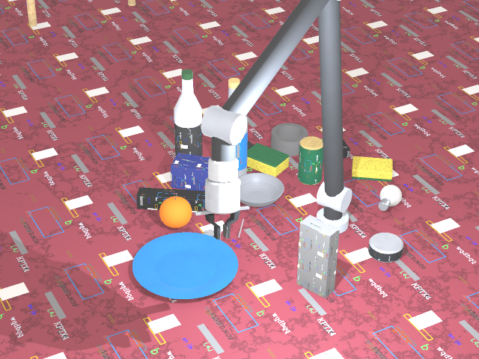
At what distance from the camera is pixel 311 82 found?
3.25 metres

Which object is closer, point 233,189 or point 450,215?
point 233,189

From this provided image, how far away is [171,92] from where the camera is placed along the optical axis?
3.18m

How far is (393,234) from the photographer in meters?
2.53

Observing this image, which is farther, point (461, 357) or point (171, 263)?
point (171, 263)

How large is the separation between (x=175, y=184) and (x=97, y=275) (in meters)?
0.41

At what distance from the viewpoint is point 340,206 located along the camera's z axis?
252.2cm

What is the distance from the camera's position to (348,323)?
2.30 m

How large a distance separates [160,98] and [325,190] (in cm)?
82.5

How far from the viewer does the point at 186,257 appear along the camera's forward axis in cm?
248.9

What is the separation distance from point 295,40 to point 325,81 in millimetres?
243

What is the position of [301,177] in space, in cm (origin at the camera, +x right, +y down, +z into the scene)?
(17.1, -0.5, 275.7)

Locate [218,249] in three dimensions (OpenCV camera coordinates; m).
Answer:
(-0.051, 0.174, 2.504)

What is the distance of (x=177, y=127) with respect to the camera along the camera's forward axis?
8.962 ft

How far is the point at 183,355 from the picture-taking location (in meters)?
2.21

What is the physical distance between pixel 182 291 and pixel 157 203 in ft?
1.14

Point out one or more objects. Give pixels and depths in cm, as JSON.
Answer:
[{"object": "box", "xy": [159, 195], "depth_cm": 264.3}, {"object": "bottle", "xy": [188, 119], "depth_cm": 270.1}]

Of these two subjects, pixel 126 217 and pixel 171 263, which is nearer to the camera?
pixel 171 263
